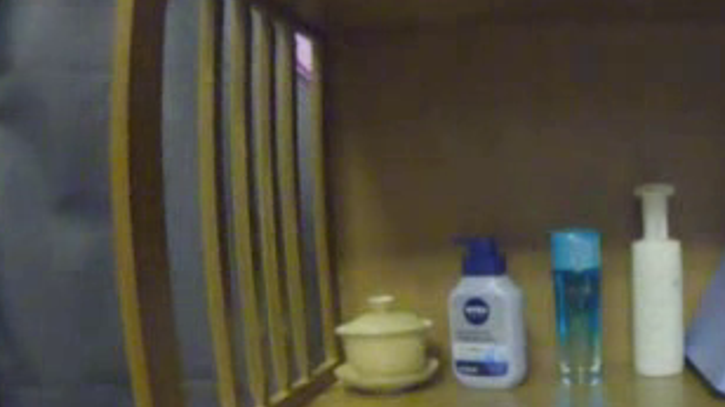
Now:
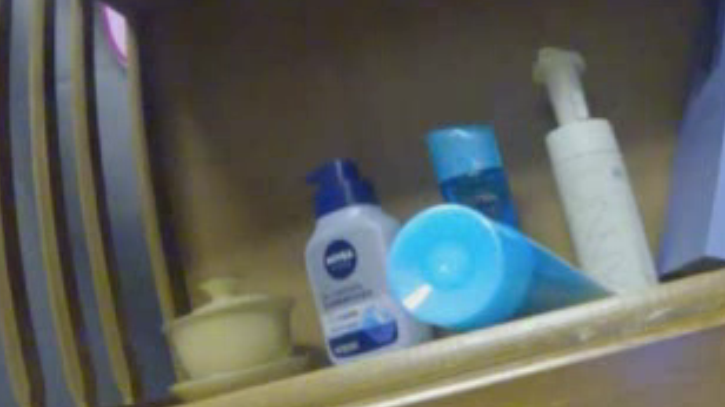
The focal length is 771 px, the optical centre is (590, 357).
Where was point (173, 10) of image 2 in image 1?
[349, 36]
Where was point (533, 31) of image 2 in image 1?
[642, 136]
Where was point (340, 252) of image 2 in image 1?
[476, 306]
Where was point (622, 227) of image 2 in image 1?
[669, 324]
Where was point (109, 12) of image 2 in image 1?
[300, 39]
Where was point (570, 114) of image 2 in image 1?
[654, 232]
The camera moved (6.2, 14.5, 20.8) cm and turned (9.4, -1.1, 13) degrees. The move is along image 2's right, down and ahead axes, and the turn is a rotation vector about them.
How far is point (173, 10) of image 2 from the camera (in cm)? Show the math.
In image 1: (349, 36)
Lens distortion: too large to triangulate
Depth by eye ≈ 49.5 cm
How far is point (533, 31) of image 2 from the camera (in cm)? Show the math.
In image 1: (642, 136)
Lens distortion: too large to triangulate
Depth by eye ≈ 51.1 cm
